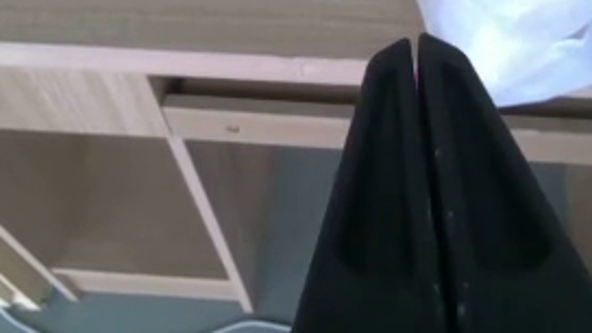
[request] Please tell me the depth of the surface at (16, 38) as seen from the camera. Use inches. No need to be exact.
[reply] Depth: 19 in.
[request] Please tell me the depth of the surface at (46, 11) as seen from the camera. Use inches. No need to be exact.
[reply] Depth: 19 in.
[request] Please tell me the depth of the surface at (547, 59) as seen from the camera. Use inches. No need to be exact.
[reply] Depth: 16 in.
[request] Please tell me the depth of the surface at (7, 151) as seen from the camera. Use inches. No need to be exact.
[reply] Depth: 34 in.
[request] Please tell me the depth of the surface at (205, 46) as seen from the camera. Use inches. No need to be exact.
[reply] Depth: 19 in.
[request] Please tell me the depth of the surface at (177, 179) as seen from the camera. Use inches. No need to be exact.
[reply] Depth: 43 in.
